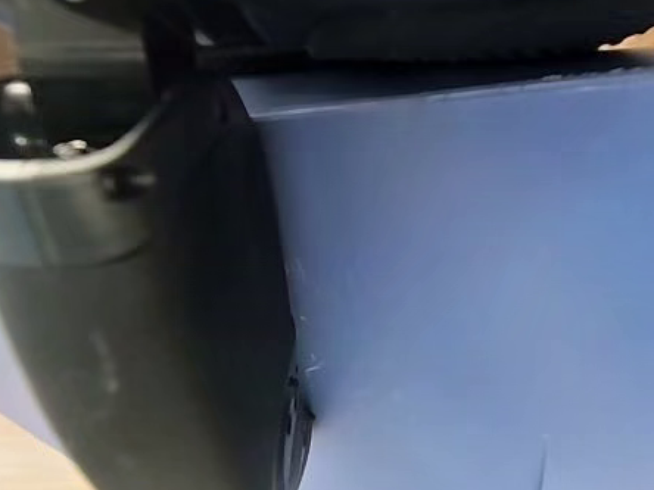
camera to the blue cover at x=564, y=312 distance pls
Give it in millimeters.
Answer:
Around 78 millimeters
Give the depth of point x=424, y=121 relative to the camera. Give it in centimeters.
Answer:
Around 6.8 centimeters
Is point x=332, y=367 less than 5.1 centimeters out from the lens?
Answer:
No
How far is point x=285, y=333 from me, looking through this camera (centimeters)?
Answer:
Around 8.4 centimeters
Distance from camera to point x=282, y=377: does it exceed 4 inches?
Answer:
No
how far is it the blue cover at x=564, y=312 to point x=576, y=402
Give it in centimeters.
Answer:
Around 2.2 centimeters
